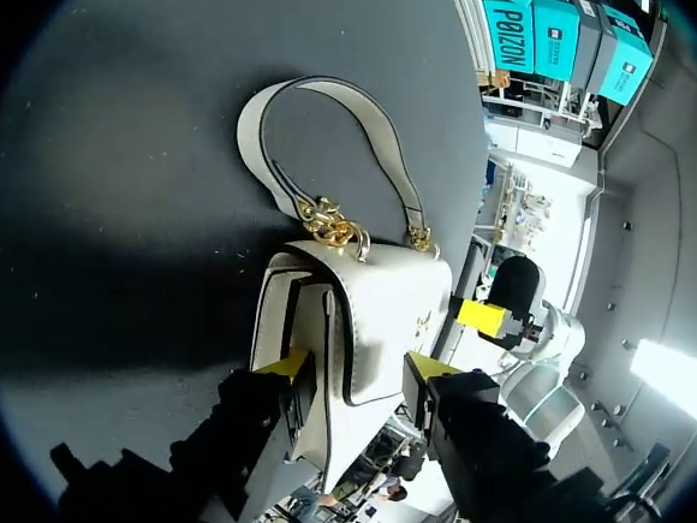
Calculate the distance from the bag at pixel column 376, row 303 to pixel column 276, row 231. Roughly is fine. Spell it out.
Answer:
Six centimetres
What's the depth of the bag at pixel column 376, row 303 in this frame? Roughly is fine. Spell it out.
Answer:
Twelve centimetres
Estimate the camera's range to pixel column 319, row 110. Roughly is fine. Spell it out.
Answer:
Eleven centimetres
Please identify which of pixel column 559, row 165 and pixel column 303, row 408 is nearest the camera.
Answer:
Pixel column 303, row 408
Depth reading at pixel column 381, row 132? Roughly is fine. Spell it out.
Answer:
Fourteen centimetres
Find the distance between pixel column 513, row 208 and the camera. Roughly is fine. Spell it out.
Answer:
Four hundred twenty-two centimetres
What is the distance between the camera and pixel column 276, row 231? Roughly is fine. Spell it out.
Answer:
Twelve centimetres
